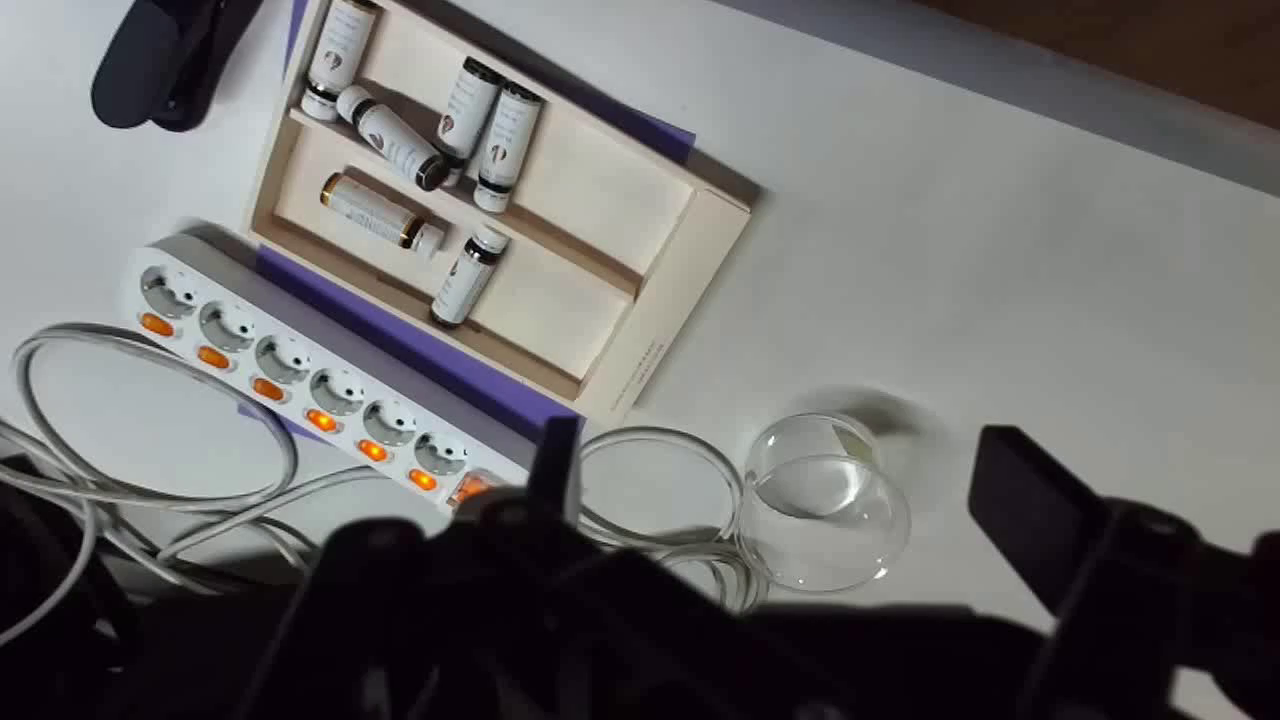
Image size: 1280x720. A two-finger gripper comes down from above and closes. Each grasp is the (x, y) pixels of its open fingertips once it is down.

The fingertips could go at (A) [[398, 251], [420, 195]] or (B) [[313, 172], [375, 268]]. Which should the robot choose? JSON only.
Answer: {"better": "A", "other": "slips"}

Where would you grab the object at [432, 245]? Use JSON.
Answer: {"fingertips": [[381, 243], [399, 183]]}

